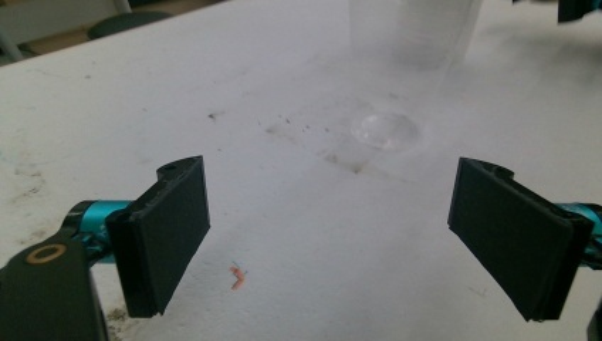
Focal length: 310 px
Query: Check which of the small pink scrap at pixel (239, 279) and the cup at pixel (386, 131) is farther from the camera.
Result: the cup
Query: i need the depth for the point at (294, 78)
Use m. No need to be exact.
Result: ~0.28 m
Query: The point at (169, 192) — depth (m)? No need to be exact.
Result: ~0.08 m
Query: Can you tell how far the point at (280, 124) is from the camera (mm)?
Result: ~225 mm
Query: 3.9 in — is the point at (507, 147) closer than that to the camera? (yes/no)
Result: no
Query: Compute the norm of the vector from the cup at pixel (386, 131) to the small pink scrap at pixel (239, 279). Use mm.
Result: ~141 mm
